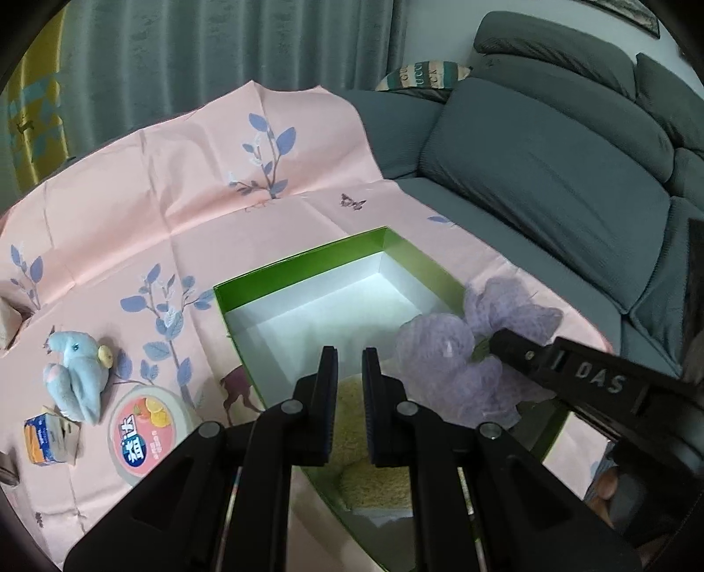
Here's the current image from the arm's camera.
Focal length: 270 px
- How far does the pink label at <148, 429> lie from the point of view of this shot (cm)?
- Approximately 9.9 centimeters.
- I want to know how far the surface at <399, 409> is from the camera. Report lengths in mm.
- Somewhere near 78 millimeters.
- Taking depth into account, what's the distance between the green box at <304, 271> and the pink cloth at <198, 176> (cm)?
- 33.1 centimeters or so.
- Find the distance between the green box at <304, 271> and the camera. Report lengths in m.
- Looks like 0.277 meters.
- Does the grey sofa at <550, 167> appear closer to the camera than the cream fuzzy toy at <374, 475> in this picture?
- No.
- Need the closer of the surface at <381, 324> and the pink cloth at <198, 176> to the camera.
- Going with the surface at <381, 324>.
